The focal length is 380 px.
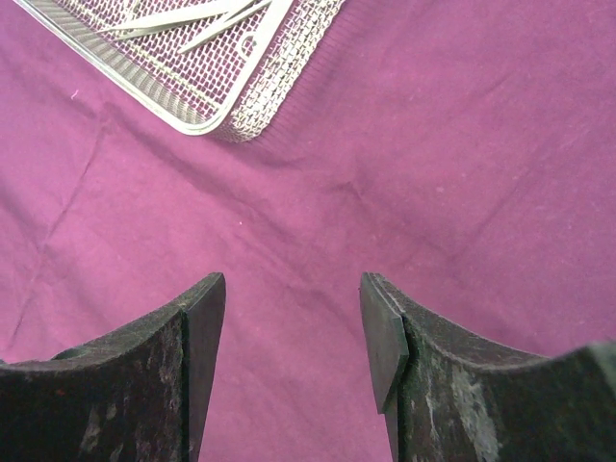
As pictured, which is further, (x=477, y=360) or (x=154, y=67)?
(x=154, y=67)

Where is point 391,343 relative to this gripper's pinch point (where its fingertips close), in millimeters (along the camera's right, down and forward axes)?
(28, 10, -51)

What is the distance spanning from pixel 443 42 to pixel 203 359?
0.778ft

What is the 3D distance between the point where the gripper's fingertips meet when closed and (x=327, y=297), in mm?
130

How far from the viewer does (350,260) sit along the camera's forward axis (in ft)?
0.878

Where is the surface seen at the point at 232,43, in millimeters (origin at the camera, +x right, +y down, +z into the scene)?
(-60, -145, 290)

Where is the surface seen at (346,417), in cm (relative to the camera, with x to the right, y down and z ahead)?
(2.6, 13.3, 27.2)

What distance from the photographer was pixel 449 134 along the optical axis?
0.796 ft

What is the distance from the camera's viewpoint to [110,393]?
0.061 metres

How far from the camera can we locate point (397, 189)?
0.836 ft

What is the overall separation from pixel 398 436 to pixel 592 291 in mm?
192

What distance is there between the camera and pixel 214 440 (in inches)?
12.27

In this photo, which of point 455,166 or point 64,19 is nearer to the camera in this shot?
point 455,166

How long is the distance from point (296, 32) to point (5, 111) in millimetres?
336

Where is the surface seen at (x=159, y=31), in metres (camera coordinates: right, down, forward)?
(-0.124, -0.166, 0.310)

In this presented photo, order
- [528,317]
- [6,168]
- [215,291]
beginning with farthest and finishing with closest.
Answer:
[6,168] → [528,317] → [215,291]

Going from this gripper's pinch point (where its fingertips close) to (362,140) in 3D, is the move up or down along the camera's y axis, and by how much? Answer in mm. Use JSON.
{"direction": "up", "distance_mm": 82}

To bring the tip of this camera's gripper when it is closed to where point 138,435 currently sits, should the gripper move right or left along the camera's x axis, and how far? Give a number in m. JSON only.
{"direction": "left", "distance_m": 0.026}

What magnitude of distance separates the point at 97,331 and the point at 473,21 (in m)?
0.396

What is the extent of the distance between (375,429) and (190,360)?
0.686 feet

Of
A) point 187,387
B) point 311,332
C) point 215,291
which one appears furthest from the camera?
point 311,332

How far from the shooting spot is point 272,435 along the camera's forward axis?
0.962 feet

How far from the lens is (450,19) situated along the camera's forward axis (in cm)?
24.0

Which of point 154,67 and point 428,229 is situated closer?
point 428,229

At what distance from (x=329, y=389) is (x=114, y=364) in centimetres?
23.5

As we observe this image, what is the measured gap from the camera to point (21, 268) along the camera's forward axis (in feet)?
1.270

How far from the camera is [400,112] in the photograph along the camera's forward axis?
253 millimetres
